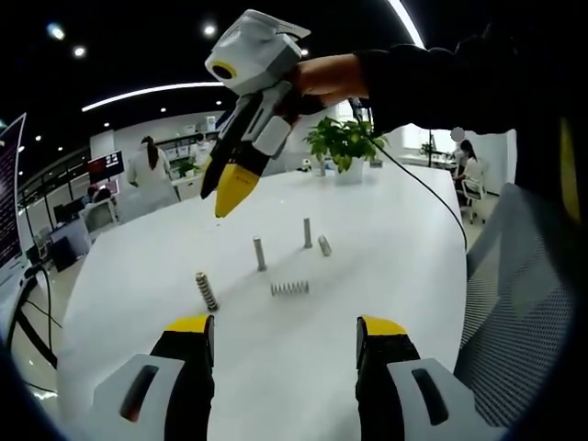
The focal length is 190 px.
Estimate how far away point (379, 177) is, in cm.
98.9
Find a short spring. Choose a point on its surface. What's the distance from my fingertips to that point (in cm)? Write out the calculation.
Where the fingertips would meet: pixel (295, 319), depth ≈ 11.6 cm
Short spring: pixel (299, 287), depth ≈ 26.7 cm
Forward = object depth - fingertip depth = 26.7 - 11.6 = 15.1 cm
Right of the fingertips ≈ 1.0 cm
Down from the fingertips ≈ 2.4 cm
Distance = √(forward² + right² + down²) = √(15.1² + 1.0² + 2.4²) = 15.3 cm
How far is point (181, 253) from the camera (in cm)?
39.8
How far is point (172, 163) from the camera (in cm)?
430.7
